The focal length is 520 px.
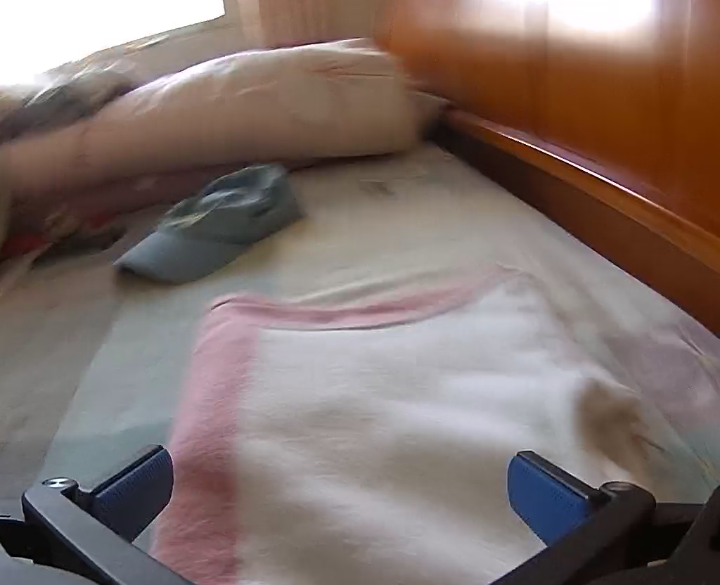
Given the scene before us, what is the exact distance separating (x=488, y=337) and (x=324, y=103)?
655mm

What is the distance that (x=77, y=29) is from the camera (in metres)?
2.161

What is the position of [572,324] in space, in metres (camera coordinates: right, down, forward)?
(0.150, 0.021, 0.350)

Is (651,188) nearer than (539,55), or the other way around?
(651,188)

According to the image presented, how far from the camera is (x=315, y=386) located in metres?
0.257

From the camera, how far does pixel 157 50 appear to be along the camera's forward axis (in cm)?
223.1

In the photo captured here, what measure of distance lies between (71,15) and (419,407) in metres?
2.833

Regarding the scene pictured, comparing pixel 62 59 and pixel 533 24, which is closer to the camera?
pixel 533 24

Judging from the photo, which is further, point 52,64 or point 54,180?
point 52,64

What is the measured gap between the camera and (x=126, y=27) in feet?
7.256

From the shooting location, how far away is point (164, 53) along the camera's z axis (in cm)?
223.9

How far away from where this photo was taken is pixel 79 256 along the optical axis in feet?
2.281

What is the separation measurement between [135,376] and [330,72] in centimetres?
65.3

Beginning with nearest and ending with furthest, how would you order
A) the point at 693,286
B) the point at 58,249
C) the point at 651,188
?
the point at 693,286
the point at 651,188
the point at 58,249

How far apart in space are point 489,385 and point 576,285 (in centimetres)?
20.8

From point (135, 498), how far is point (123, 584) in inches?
2.17

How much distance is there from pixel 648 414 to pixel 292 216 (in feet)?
1.634

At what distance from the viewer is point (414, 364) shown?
0.883 ft

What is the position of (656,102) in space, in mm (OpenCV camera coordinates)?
(243, -160, 362)

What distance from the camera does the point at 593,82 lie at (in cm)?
45.3

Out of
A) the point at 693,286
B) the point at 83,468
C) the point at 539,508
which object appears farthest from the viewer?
the point at 693,286

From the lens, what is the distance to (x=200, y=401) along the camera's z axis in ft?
0.825

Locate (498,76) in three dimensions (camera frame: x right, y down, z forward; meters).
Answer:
(0.198, -0.310, 0.688)
